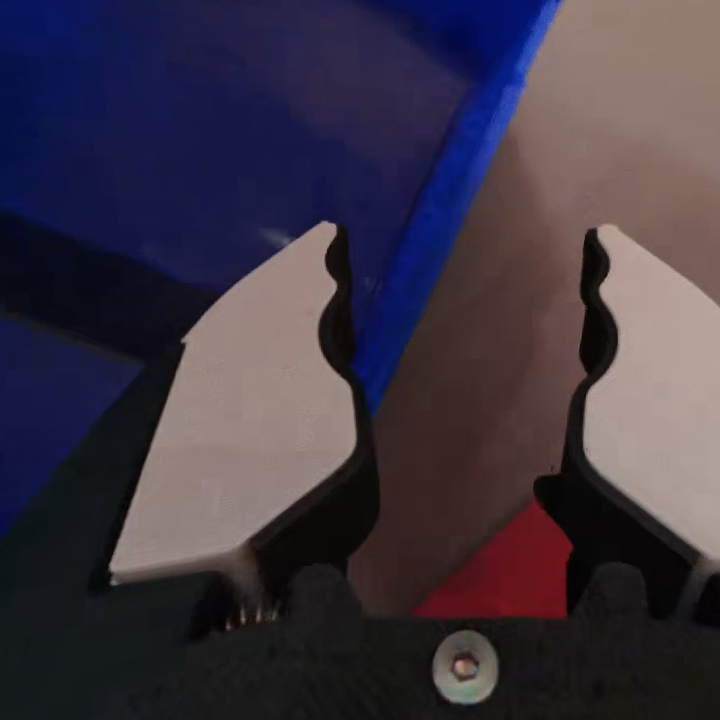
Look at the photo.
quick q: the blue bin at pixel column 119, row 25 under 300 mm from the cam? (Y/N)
Y
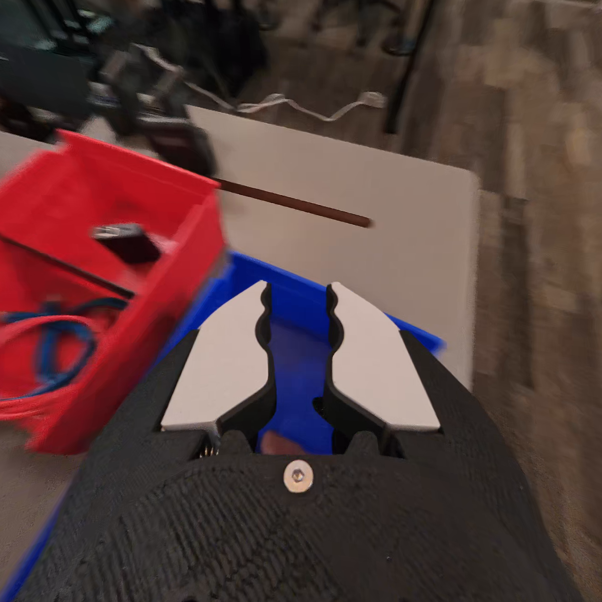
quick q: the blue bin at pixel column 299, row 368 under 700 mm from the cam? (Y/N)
Y
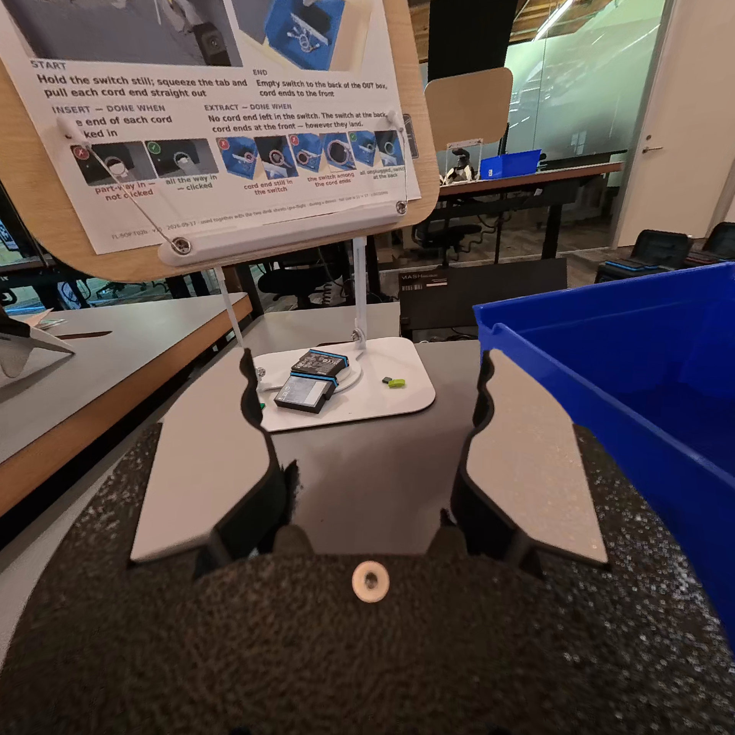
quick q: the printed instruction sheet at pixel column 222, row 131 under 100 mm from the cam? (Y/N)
N
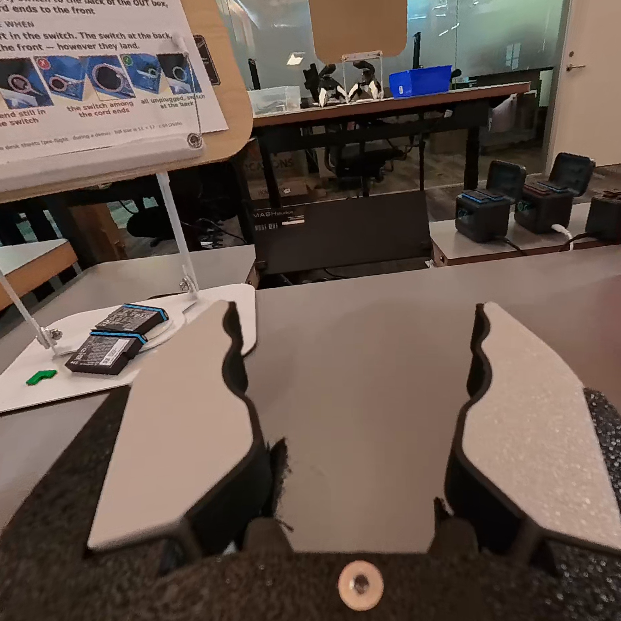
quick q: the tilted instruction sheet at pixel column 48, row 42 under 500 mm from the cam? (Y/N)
Y
